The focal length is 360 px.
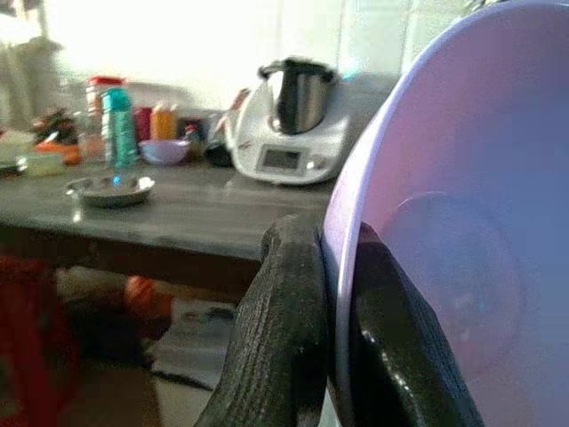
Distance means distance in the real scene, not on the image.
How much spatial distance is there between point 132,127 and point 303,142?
1.586 ft

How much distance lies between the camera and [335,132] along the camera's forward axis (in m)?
0.905

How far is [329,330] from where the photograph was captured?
0.064 meters

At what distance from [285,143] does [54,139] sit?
78.5cm

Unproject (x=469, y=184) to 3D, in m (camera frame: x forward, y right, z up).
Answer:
(0.138, 0.071, 0.009)

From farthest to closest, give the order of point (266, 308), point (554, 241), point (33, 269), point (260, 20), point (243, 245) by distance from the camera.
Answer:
1. point (260, 20)
2. point (33, 269)
3. point (243, 245)
4. point (554, 241)
5. point (266, 308)

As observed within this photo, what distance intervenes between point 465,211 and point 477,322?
44 millimetres

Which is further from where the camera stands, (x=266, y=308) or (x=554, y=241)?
(x=554, y=241)

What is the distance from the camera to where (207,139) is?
1.176 meters

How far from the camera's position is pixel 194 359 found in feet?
3.117

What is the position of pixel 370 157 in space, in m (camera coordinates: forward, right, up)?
(0.069, 0.016, 0.010)

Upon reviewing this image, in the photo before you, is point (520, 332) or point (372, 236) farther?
point (520, 332)

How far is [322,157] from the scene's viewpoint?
34.71 inches

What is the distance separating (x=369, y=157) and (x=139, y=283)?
1.245 m

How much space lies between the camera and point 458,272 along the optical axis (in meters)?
0.138

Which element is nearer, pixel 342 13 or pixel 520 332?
pixel 520 332

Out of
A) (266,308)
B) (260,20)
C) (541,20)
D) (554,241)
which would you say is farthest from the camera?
(260,20)

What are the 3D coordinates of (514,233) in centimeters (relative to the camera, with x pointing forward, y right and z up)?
(14.3, 9.2, -1.0)

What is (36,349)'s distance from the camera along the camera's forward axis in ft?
2.938

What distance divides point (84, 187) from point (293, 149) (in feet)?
1.556

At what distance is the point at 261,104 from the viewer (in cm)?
99.0

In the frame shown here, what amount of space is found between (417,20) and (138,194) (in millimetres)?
904

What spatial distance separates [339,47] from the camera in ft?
3.596
